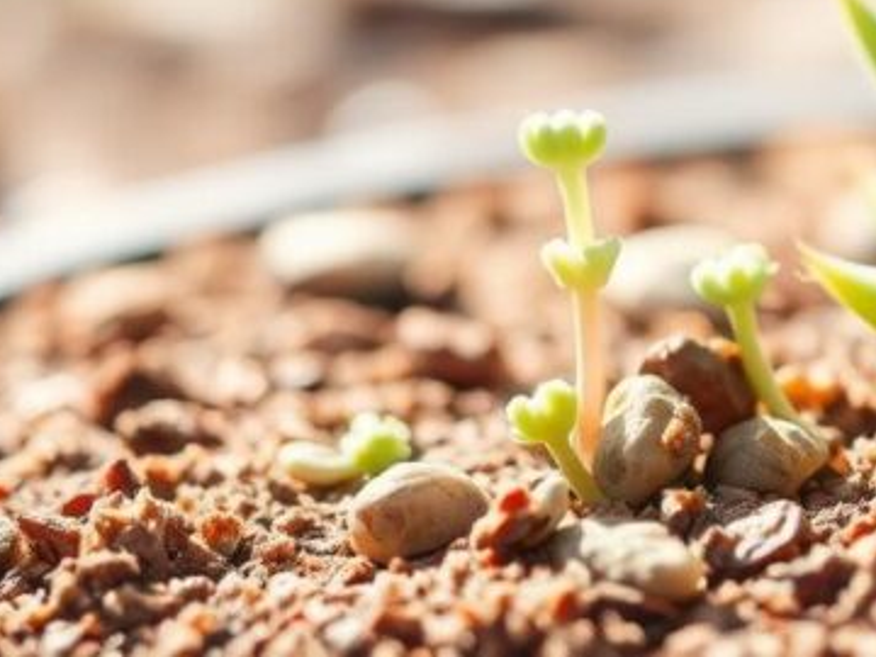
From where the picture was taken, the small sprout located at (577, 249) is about 30.0 cm away.
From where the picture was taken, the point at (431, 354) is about 36.4 cm away.
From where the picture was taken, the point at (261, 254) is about 40.5 cm away.
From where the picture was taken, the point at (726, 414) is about 31.9 cm away.
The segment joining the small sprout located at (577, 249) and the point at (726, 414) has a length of 2.8 cm.
